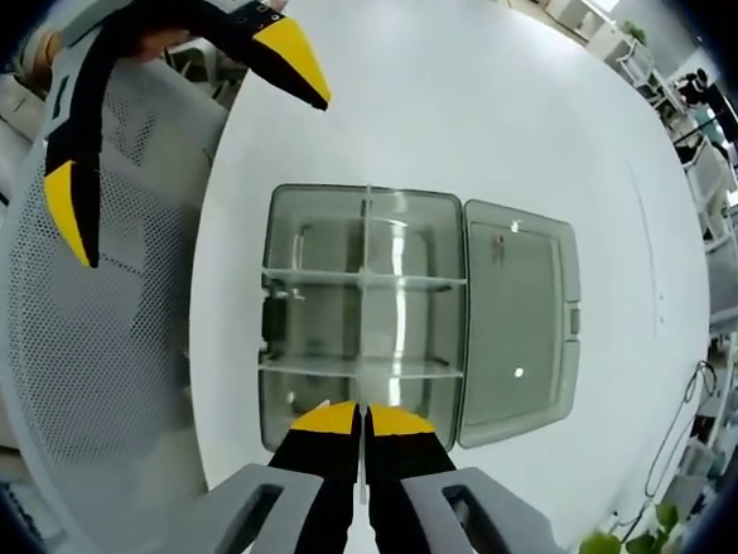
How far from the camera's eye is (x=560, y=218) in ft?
0.695

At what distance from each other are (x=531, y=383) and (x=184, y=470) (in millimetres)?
301

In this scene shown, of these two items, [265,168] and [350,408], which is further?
[265,168]

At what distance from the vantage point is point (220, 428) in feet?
0.537

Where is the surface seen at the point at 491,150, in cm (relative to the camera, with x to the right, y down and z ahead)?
(11.7, -12.1, 21.6)

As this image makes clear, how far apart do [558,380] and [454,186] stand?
0.181 meters

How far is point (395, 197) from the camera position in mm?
158

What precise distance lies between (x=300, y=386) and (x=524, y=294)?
0.173 m

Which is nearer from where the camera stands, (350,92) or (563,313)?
(563,313)

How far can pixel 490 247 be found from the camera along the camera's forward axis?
0.169 metres

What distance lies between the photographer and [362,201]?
165 millimetres

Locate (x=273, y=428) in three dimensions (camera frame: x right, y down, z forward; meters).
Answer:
(-0.055, 0.087, 0.128)

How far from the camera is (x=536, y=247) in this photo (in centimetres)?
17.5

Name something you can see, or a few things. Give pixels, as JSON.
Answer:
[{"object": "mesh chair", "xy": [96, 355]}]

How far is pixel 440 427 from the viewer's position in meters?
0.143

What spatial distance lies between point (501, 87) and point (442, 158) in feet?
0.542

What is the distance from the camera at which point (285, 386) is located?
17.3cm

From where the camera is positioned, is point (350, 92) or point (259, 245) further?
point (350, 92)
